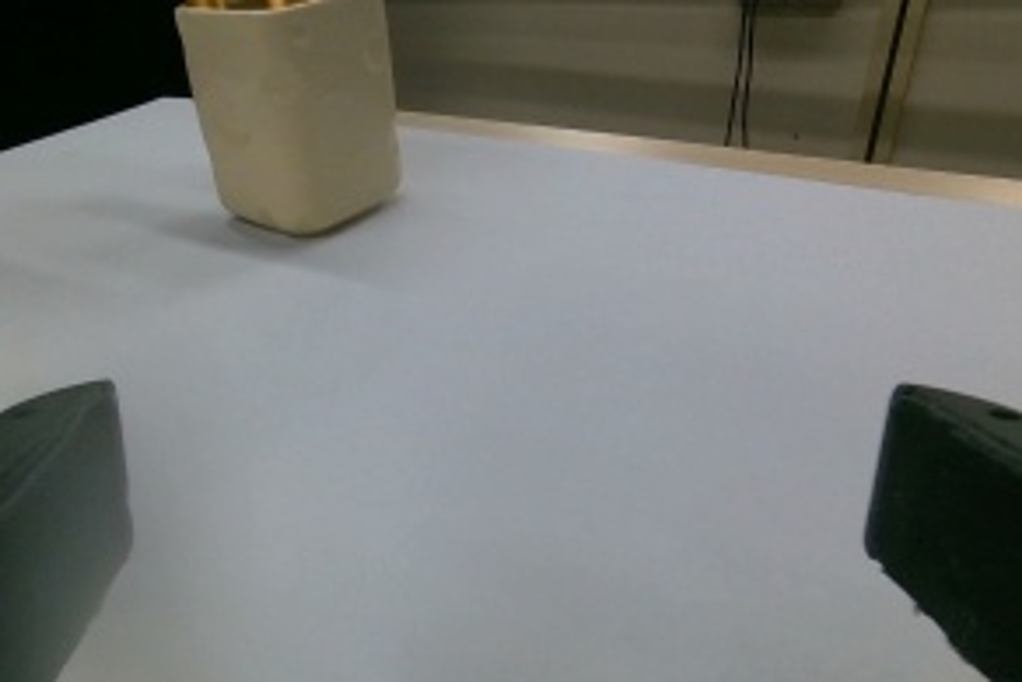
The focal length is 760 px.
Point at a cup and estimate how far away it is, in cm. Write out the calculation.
Pixel: (288, 64)
Edge pixels: (279, 7), (309, 232)
Size in pixels = √((309 − 279)² + (232 − 7)²) = 227 px
True size ≈ 10.3 cm
Distance from the camera = focal length × true size / size in pixels = 760 × 10.3 / 227 = 34.5 cm
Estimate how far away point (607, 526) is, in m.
0.20
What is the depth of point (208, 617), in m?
0.19
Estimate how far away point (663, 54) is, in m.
1.43
